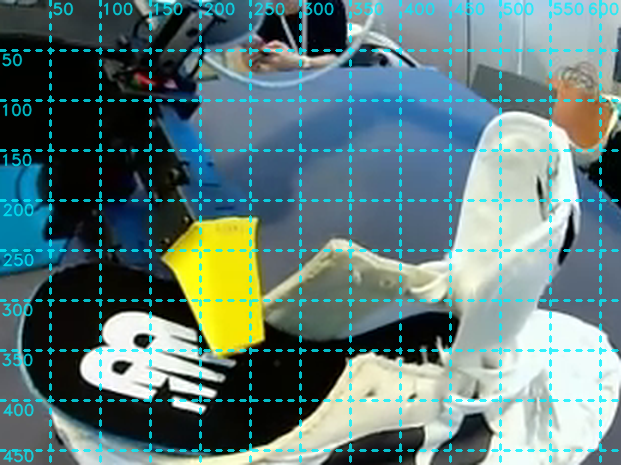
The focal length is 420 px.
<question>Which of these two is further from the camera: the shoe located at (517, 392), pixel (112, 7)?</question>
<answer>pixel (112, 7)</answer>
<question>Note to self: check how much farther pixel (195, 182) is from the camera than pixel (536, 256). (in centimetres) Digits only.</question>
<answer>4.2</answer>
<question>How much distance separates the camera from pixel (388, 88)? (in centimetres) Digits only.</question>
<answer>78.3</answer>
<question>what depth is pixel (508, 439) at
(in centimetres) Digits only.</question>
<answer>14.6</answer>
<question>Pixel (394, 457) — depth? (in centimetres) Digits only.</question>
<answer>13.1</answer>
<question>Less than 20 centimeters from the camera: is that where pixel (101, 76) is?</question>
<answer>yes</answer>
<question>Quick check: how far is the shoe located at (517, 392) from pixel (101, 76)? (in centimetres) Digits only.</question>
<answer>18.9</answer>
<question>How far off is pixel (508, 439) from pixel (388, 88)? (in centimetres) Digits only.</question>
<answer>73.5</answer>
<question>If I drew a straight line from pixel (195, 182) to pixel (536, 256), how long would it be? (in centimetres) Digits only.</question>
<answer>9.6</answer>
